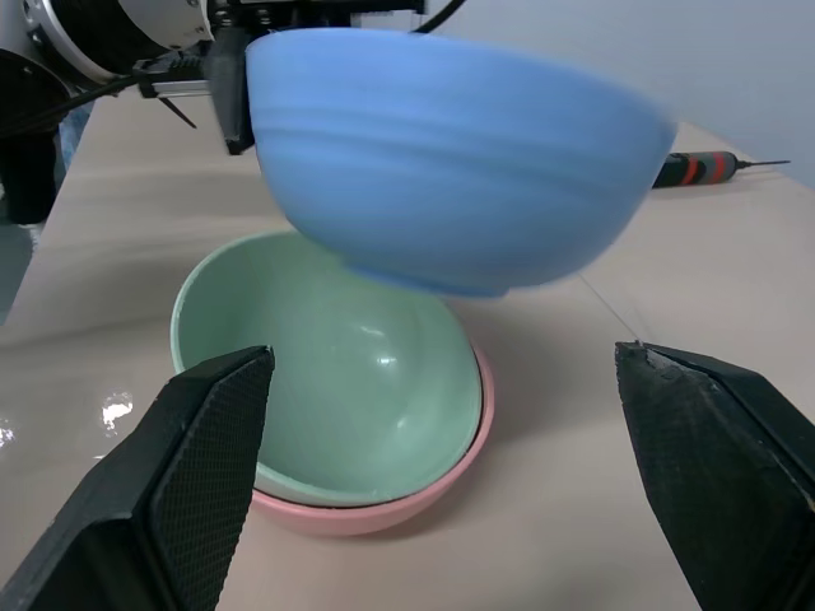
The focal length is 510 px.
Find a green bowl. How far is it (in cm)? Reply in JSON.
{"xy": [375, 407], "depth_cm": 26.0}
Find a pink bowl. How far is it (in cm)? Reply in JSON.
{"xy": [310, 521], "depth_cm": 17.4}
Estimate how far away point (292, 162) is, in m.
0.13
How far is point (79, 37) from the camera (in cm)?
25.6
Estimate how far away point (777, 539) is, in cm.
5.8
